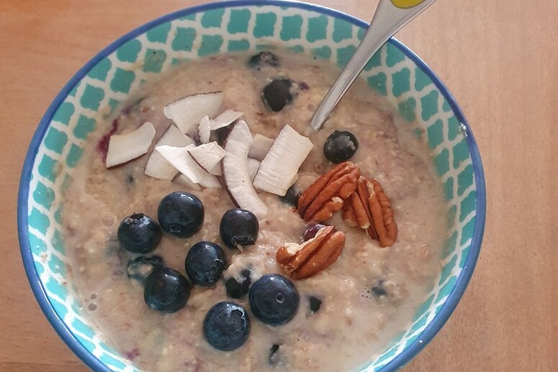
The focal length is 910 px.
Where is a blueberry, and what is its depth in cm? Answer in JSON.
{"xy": [274, 299], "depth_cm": 29.3}
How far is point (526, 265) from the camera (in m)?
0.332
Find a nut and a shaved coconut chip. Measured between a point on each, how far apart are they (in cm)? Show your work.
Nut: at (311, 253), depth ≈ 30.8 cm
Shaved coconut chip: at (240, 170), depth ≈ 32.5 cm
Difference in the image plane ≈ 3.8 cm
Depth difference = 32.5 - 30.8 = 1.7 cm
Total distance = √(difference in the image plane² + depth difference²) = √(3.8² + 1.7²) = 4.2 cm
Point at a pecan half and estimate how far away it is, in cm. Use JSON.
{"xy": [371, 212], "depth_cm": 31.8}
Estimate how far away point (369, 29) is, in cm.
32.4
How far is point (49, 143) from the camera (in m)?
0.325
